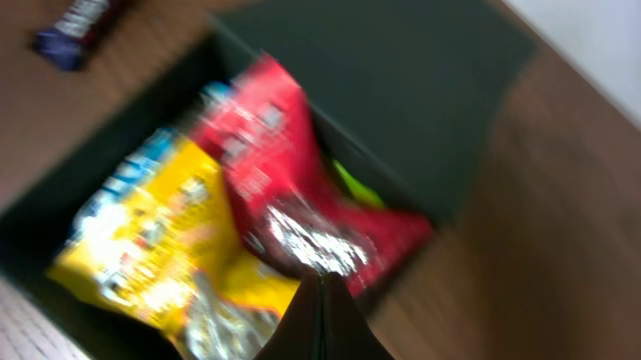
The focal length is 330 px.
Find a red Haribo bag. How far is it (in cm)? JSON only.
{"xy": [305, 228], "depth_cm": 18.0}
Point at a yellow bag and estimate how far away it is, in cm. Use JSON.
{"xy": [158, 265], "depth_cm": 17.6}
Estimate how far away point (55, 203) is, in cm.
21.4
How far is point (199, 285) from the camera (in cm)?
17.7
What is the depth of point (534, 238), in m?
0.288
